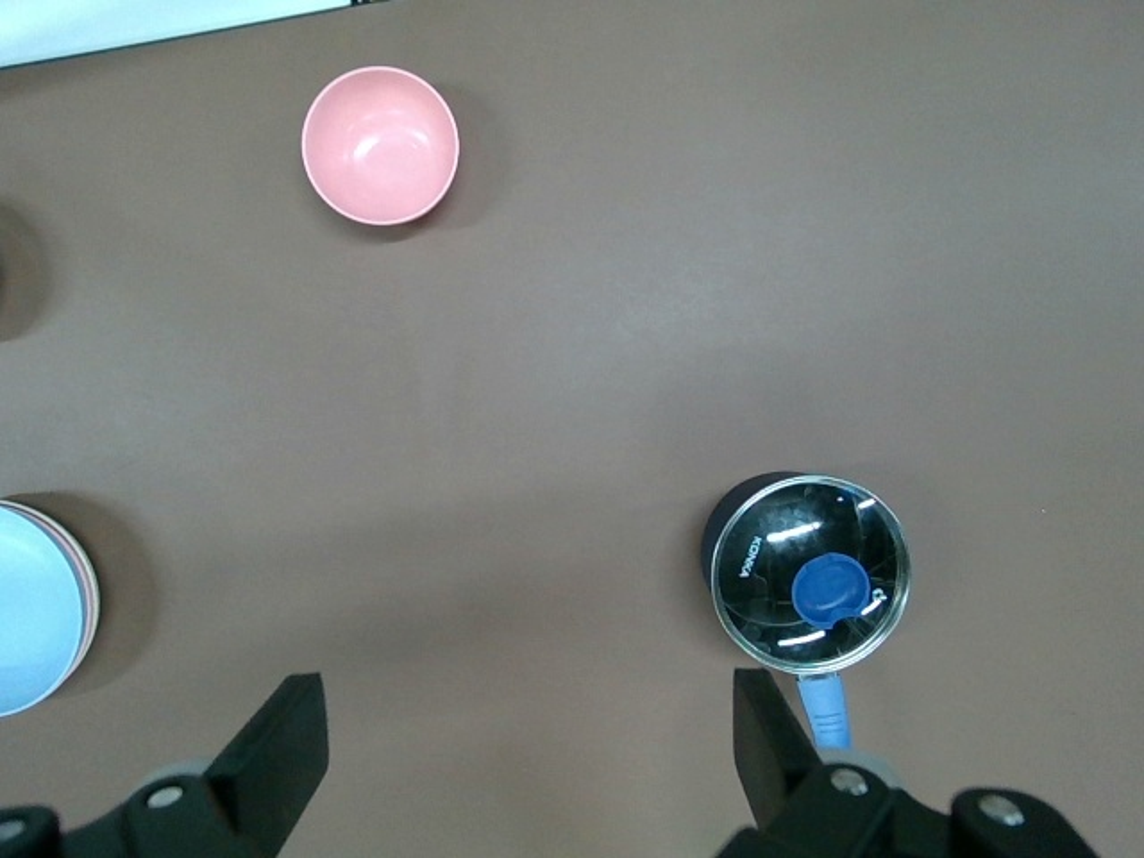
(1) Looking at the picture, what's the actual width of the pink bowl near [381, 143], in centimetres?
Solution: 13.6 centimeters
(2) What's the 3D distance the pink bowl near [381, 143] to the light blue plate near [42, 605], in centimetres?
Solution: 53.8 centimeters
